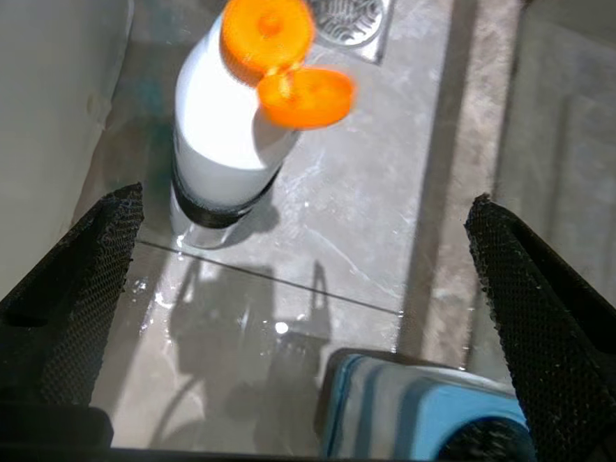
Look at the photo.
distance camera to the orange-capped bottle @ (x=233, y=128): 17 centimeters
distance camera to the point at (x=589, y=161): 50 centimeters
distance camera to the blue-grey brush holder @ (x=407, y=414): 26 centimeters
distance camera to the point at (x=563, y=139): 49 centimeters
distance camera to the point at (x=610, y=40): 50 centimeters
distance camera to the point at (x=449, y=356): 39 centimeters
